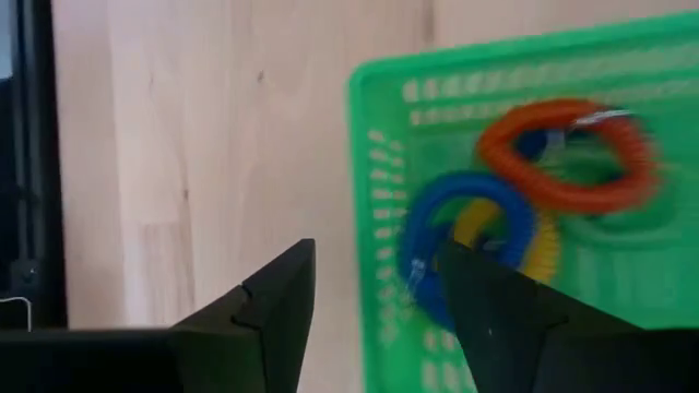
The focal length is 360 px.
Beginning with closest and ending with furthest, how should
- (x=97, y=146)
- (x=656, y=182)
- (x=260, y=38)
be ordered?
1. (x=656, y=182)
2. (x=260, y=38)
3. (x=97, y=146)

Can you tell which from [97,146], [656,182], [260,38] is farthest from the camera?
[97,146]

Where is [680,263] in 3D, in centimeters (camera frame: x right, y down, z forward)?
(12.9, 2.7, 13.6)

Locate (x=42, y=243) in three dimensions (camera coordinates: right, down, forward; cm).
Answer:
(-18.8, 3.0, 21.6)

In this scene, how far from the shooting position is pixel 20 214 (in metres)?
0.22

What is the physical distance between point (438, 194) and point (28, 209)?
9.78 inches

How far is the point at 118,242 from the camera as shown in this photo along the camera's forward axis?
0.674 feet

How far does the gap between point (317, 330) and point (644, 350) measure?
0.15 m

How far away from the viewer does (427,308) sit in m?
0.14

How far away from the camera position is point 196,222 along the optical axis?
0.19m

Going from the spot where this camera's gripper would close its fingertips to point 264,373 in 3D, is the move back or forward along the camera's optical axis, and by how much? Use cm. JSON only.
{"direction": "back", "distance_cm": 5.1}

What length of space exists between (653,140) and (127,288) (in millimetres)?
267

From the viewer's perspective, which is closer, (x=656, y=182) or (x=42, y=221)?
(x=656, y=182)

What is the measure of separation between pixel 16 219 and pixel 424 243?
24.7cm

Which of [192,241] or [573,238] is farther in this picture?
[192,241]

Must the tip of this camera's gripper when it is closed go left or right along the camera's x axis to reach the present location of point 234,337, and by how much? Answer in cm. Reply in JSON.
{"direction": "left", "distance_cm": 2.5}

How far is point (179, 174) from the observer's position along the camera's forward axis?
0.643 ft

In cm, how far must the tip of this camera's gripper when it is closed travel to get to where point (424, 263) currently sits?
3.9

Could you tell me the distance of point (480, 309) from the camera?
8.2 centimetres

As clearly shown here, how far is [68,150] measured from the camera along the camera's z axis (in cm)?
21.8

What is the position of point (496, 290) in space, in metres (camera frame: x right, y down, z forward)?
(0.032, 0.020, 0.075)

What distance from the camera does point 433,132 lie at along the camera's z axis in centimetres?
15.8

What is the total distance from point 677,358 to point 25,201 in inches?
11.81

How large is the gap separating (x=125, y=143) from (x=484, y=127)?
19.7 cm

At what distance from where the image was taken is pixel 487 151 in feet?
0.45

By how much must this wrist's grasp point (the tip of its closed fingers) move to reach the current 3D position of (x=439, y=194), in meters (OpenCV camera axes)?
(0.026, -0.019, 0.031)
